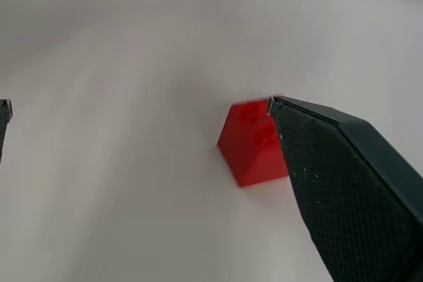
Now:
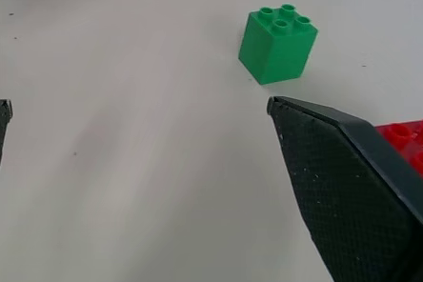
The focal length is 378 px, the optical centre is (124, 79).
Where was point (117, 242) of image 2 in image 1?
[19, 219]
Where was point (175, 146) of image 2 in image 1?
[80, 127]
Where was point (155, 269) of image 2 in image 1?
[51, 239]
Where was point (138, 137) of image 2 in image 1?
[46, 120]
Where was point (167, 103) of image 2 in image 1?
[76, 86]
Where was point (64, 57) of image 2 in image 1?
out of view
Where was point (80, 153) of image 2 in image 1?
out of view
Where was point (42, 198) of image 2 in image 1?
out of view
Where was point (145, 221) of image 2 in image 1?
[46, 198]
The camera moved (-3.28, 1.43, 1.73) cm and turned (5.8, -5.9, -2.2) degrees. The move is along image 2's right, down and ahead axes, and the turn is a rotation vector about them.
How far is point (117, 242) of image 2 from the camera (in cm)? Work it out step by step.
In image 1: (19, 219)
Lens distortion: small
With the camera's turn undone = (19, 219) rotated by (-5.8, 5.9, 2.2) degrees = (50, 257)
Parallax in x = 50 - 117 = -67 px
Pixels from centre = 50 - 124 = -74 px
Depth = (focal length * move right - pixels from centre * move ahead) / parallax = (378 * (-3.28) - (-74) * 1.73) / (-67) = (-1239.84 - (-128.02)) / (-67) = -1111.82 / (-67) = 16.6 cm
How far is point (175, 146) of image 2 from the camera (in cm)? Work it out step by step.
In image 1: (80, 127)
Lens distortion: small
With the camera's turn undone = (80, 127) rotated by (-5.8, 5.9, 2.2) degrees = (116, 165)
Parallax in x = 116 - 175 = -59 px
Pixels from centre = 116 - 124 = -8 px
Depth = (focal length * move right - pixels from centre * move ahead) / parallax = (378 * (-3.28) - (-8) * 1.73) / (-59) = (-1239.84 - (-13.84)) / (-59) = -1226 / (-59) = 20.8 cm
